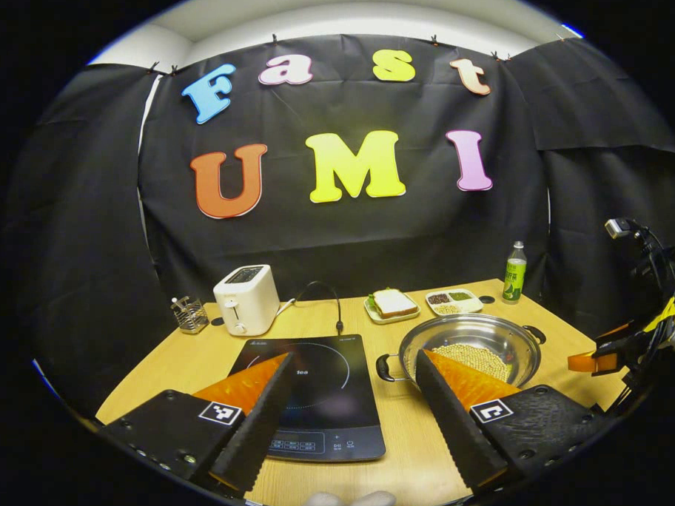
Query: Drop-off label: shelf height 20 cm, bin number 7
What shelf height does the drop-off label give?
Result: 20 cm
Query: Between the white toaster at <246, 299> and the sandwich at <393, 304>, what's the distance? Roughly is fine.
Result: Approximately 39 centimetres
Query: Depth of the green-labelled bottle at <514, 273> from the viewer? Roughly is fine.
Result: Approximately 50 centimetres
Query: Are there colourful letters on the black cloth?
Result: Yes, colourful letters are fixed to the black cloth.
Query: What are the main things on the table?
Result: There is a toaster, a black cooktop, a sandwich on a plate, a small divided dish, a bottle, a metal pan and a small wire holder.
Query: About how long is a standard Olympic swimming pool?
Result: 50 metres
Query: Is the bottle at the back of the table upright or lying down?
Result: The bottle is standing upright.
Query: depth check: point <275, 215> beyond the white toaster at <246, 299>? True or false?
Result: True
